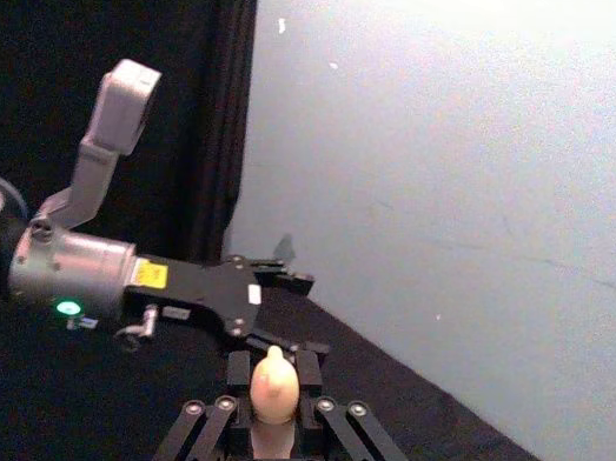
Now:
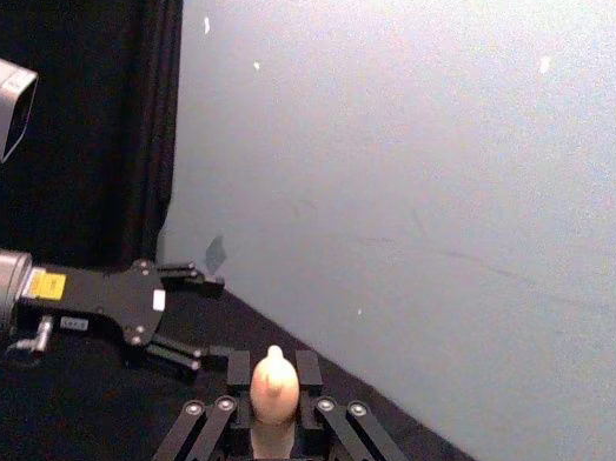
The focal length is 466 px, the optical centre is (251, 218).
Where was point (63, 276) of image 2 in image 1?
[165, 267]
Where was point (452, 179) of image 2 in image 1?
[548, 185]
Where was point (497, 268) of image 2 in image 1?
[597, 280]
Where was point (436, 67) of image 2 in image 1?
[533, 68]
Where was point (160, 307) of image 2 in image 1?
[256, 301]
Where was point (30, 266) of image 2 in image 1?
[135, 256]
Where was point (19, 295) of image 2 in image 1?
[127, 283]
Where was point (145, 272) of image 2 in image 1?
[239, 266]
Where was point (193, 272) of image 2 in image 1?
[283, 268]
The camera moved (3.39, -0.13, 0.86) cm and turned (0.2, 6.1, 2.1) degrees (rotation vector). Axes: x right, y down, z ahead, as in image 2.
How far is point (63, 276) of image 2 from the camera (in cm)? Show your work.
Same point in image 1: (165, 267)
Lens distortion: small
Without the rotation = (165, 267) rotated by (-0.2, -6.1, -2.1) degrees = (114, 274)
Shift in x = 114 − 63 = 51 px
Pixels from centre = 114 − 251 = -137 px
Depth = (focal length × move right − pixels from centre × move ahead) ÷ shift = (466 × 3.39 − (-137) × 0.86) ÷ 51 = (1579.74 − (-117.82)) ÷ 51 = 1697.56 ÷ 51 = 33.3 cm
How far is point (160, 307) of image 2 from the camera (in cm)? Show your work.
Same point in image 1: (256, 301)
Lens distortion: small
Without the rotation = (256, 301) rotated by (-0.2, -6.1, -2.1) degrees = (209, 304)
Shift in x = 209 − 160 = 49 px
Pixels from centre = 209 − 251 = -42 px
Depth = (focal length × move right − pixels from centre × move ahead) ÷ shift = (466 × 3.39 − (-42) × 0.86) ÷ 49 = (1579.74 − (-36.12)) ÷ 49 = 1615.86 ÷ 49 = 33.0 cm
